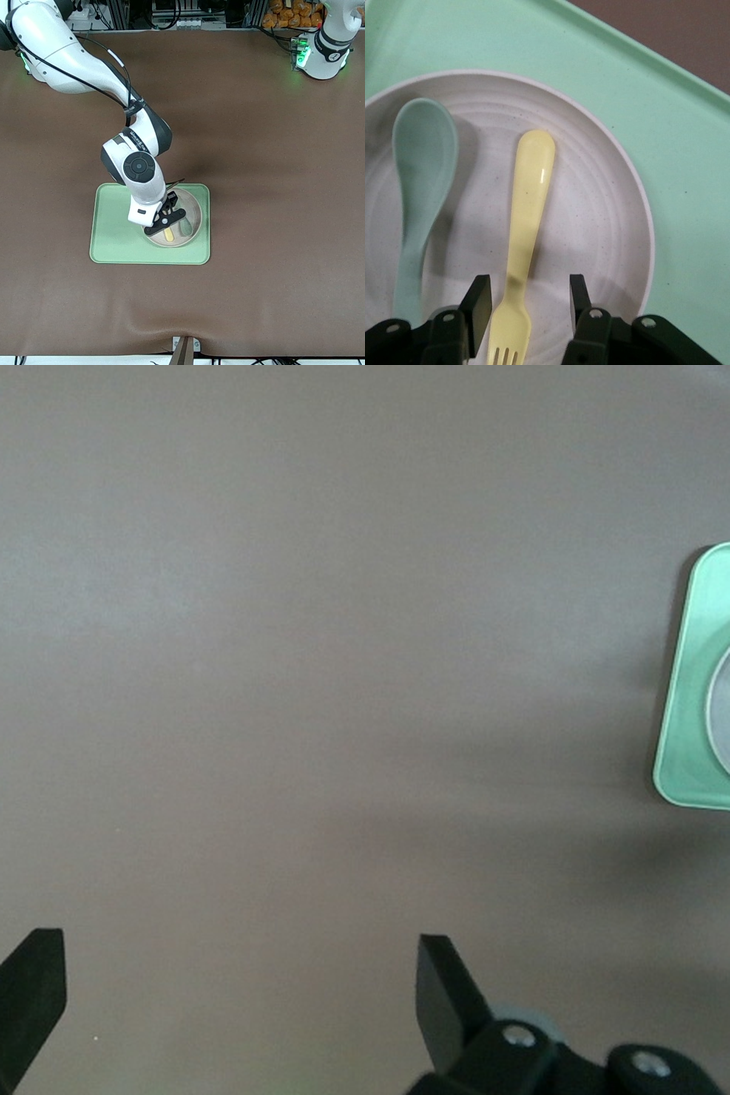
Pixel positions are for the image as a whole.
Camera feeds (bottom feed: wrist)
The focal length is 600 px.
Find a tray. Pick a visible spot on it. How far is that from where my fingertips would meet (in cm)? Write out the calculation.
Where the fingertips would meet: pixel (241, 968), depth: about 16.4 cm
Tray: pixel (693, 704), depth: about 60.7 cm
Ahead = object depth - fingertip depth = 60.7 - 16.4 = 44.3 cm
Right of the fingertips: about 43.4 cm
Down from the fingertips: about -10.1 cm
Straight-line distance = sqrt(ahead^2 + right^2 + down^2) = sqrt(44.3^2 + 43.4^2 + (-10.1)^2) = 62.8 cm
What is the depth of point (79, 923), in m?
0.651
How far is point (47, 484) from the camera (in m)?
0.593
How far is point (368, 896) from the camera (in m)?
0.644
